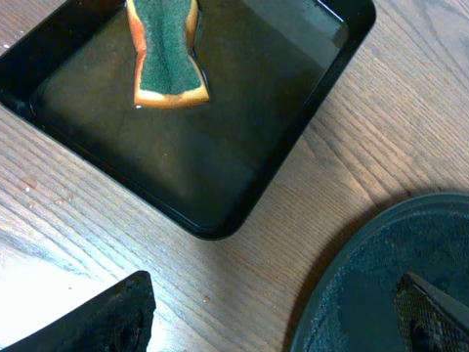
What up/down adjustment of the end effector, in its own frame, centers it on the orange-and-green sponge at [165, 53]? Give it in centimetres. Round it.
5 cm up
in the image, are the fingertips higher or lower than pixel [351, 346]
higher
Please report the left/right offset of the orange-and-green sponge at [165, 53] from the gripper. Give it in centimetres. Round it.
8 cm left
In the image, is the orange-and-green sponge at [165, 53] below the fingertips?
no
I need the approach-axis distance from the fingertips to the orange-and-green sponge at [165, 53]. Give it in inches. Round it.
7 in
